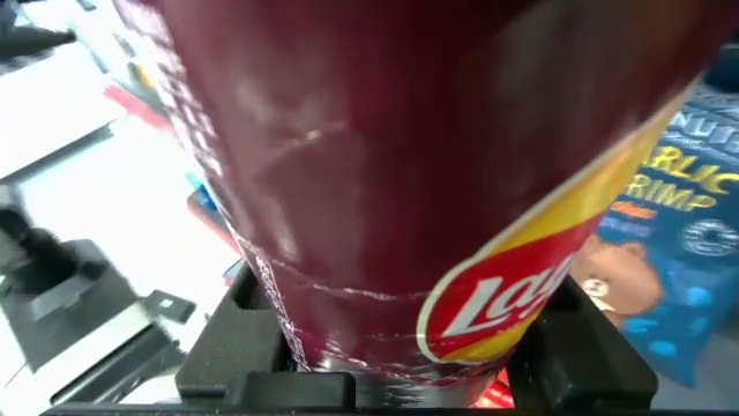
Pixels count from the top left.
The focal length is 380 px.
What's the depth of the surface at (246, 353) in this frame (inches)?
Roughly 3.0 inches from the viewpoint.

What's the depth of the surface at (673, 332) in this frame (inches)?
Roughly 12.3 inches from the viewpoint.

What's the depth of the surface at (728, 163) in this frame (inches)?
Roughly 9.7 inches from the viewpoint.

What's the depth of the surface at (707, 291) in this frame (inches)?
Roughly 11.4 inches from the viewpoint.

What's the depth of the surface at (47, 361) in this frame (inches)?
Roughly 17.1 inches from the viewpoint.

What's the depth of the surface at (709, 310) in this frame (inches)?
Roughly 11.6 inches from the viewpoint.

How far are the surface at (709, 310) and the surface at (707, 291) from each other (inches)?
0.7 inches or so.

